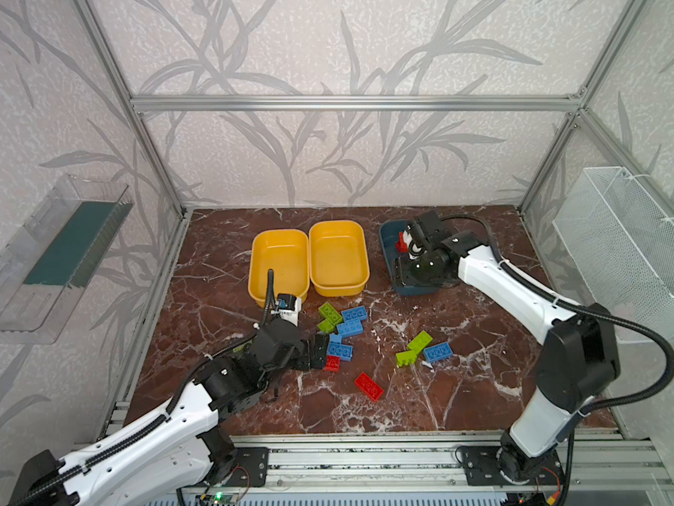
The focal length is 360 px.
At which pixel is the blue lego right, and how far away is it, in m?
(437, 352), 0.894 m
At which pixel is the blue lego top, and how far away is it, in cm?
(355, 313), 95.6 cm
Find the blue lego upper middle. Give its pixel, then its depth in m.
(348, 327), 0.939 m
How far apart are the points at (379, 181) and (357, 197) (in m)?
0.099
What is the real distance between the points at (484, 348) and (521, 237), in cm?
42.8
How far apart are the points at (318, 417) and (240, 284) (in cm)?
42.6
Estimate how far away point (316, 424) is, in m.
0.804
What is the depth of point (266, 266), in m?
1.088
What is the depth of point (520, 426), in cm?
63.3
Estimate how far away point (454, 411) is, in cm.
82.6
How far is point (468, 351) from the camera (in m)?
0.912
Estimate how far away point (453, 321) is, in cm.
97.1
